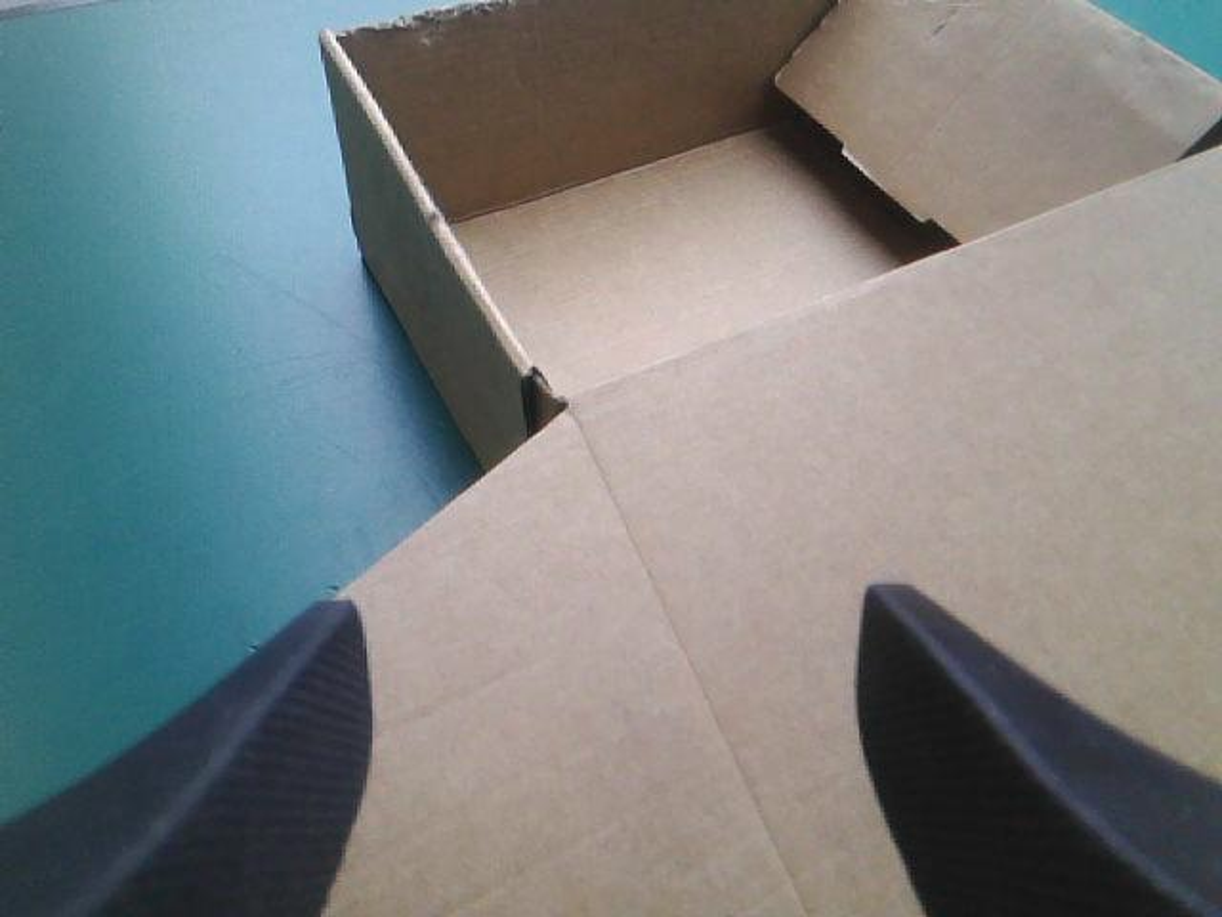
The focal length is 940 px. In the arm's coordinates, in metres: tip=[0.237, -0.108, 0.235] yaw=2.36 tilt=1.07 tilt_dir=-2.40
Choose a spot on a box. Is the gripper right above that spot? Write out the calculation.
Box: pixel (592, 190)
Going straight down, the gripper lands at: (580, 882)
Gap right in the picture ≈ 0.012 m
Gap up in the picture ≈ 0.326 m
Picture right, in the arm's axes = (cos(yaw), sin(yaw)) = (cos(2.36), sin(2.36)) = (-0.710, 0.704)
Picture up, in the arm's axes = (-sin(yaw), cos(yaw)) = (-0.704, -0.710)
Move = gap right * picture right + gap up * picture up = 0.012 * (-0.710, 0.704) + 0.326 * (-0.704, -0.710) = (-0.238, -0.223) m
Goal = tip + move = (0.237, -0.108) + (-0.238, -0.223) = (-0.001, -0.331) m
Length of the move = sqrt((-0.238)^2 + (-0.223)^2) = 0.326 m
Lined up (within 0.02 m)? 0.326 >= 0.02, so no
